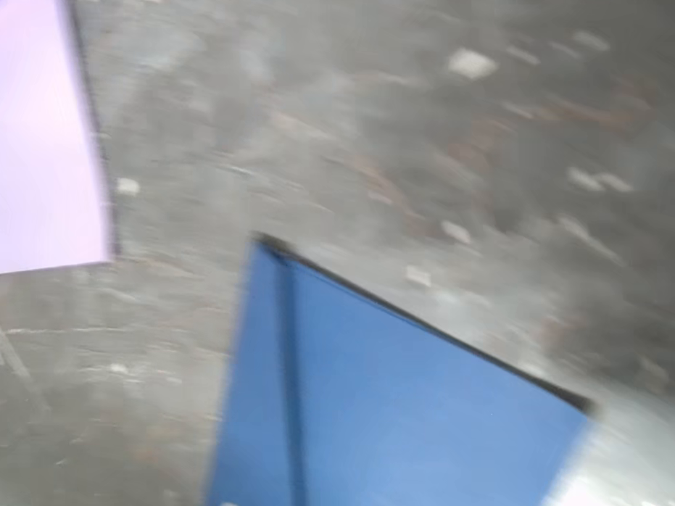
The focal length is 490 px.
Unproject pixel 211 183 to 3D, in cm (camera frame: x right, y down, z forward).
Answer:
(-4.4, -2.2, 17.1)

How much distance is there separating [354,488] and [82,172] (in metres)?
0.16

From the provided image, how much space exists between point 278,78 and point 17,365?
223 millimetres

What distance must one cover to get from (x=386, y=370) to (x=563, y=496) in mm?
55

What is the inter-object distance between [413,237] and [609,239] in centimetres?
4.7

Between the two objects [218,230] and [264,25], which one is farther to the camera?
[218,230]

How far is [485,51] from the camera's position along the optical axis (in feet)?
0.39

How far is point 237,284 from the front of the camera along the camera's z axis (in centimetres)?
17.1

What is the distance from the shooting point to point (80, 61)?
19.7 centimetres

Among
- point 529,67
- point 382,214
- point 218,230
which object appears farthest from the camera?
point 218,230

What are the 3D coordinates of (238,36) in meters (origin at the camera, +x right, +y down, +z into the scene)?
(-0.031, -0.063, 0.156)

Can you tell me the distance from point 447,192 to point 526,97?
0.03 meters

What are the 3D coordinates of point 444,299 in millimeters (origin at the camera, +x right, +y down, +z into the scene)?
(29, 12, 133)

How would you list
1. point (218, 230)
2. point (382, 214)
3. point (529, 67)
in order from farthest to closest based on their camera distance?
point (218, 230), point (382, 214), point (529, 67)

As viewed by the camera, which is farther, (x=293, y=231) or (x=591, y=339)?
(x=293, y=231)

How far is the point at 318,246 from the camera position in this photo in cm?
15.2

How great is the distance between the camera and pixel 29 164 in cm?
22.6

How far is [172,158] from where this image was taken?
7.03 inches

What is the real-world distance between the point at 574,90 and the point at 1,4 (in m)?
0.24

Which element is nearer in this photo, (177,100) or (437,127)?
(437,127)

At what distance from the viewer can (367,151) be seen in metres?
0.14

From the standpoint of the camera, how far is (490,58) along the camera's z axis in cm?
11.9

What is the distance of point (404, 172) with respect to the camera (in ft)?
0.44
